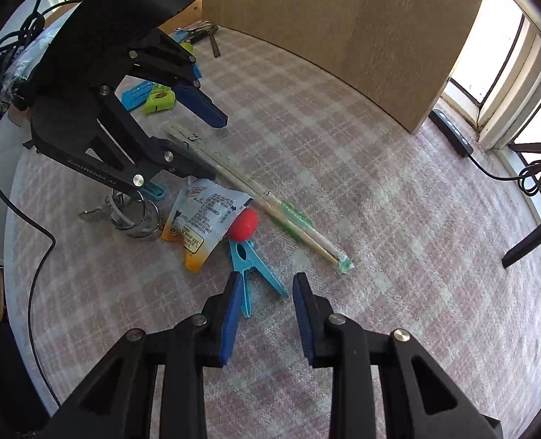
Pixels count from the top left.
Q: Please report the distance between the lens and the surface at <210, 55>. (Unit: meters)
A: 0.259 m.
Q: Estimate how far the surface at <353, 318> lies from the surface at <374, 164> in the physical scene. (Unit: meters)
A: 0.122 m.
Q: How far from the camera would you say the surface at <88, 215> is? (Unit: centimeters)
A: 16.7 cm.
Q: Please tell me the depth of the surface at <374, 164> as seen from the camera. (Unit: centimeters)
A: 16.5 cm.
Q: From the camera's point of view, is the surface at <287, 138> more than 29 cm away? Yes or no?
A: No.
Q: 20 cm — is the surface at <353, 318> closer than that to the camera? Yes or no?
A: Yes.
